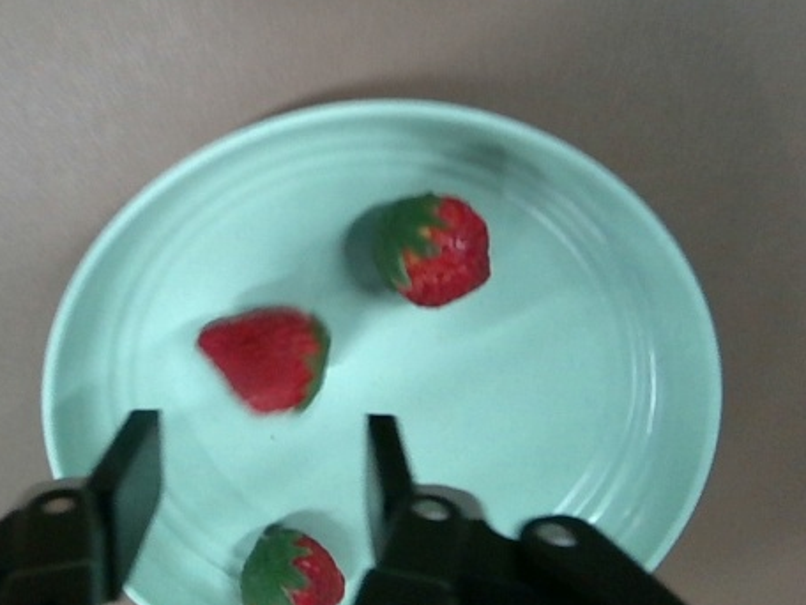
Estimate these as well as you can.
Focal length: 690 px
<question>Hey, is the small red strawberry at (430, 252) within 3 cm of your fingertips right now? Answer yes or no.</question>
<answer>no</answer>
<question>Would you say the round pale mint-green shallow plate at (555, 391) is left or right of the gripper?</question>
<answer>right</answer>
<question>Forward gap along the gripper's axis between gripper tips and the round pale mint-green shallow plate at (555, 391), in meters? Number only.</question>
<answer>0.06</answer>
